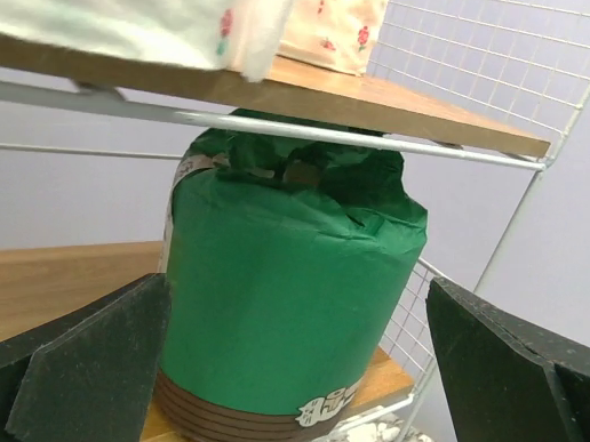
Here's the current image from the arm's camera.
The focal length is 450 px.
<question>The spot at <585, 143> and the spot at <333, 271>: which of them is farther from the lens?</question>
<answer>The spot at <585, 143></answer>
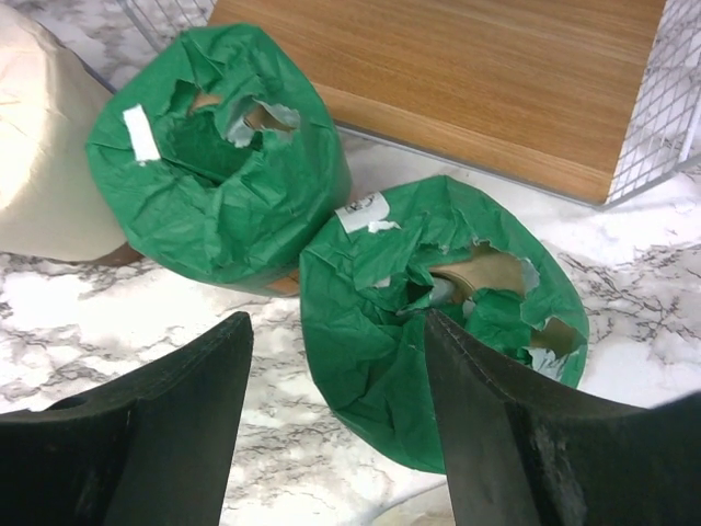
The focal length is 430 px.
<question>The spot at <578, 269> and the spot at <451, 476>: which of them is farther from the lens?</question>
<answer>The spot at <578, 269></answer>
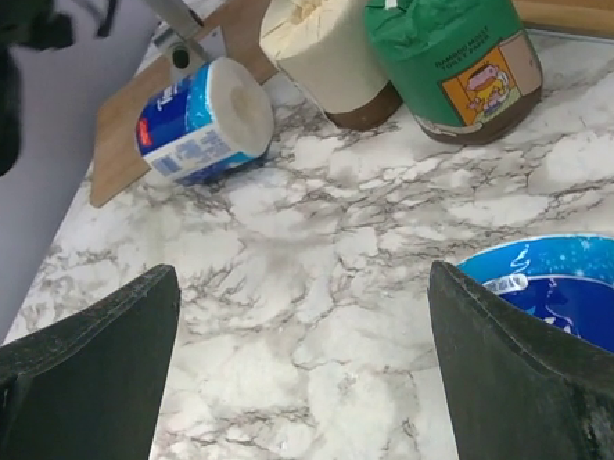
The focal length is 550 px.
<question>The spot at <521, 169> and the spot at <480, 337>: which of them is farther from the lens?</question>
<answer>The spot at <521, 169></answer>
